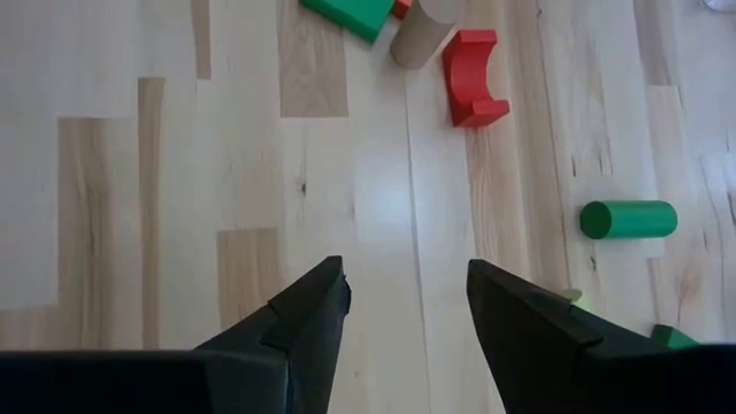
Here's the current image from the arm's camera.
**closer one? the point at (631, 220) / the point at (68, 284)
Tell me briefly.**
The point at (68, 284), by the look of it.

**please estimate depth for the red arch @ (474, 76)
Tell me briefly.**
274 mm.

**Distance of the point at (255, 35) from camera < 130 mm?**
No

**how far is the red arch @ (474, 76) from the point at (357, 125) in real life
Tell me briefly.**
I get 95 mm.

